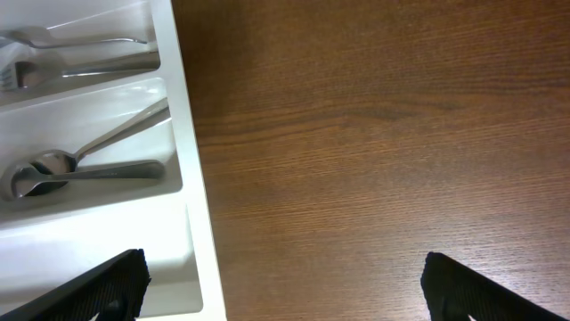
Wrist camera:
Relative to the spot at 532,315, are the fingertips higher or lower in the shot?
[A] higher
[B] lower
[A] higher
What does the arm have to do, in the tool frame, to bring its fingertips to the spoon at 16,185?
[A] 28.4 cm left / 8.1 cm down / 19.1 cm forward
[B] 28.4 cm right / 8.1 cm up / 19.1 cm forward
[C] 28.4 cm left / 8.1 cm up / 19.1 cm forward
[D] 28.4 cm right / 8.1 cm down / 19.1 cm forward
[A] 28.4 cm left / 8.1 cm down / 19.1 cm forward
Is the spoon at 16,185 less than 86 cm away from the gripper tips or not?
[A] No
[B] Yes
[B] Yes
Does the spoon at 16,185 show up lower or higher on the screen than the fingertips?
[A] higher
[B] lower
[A] higher
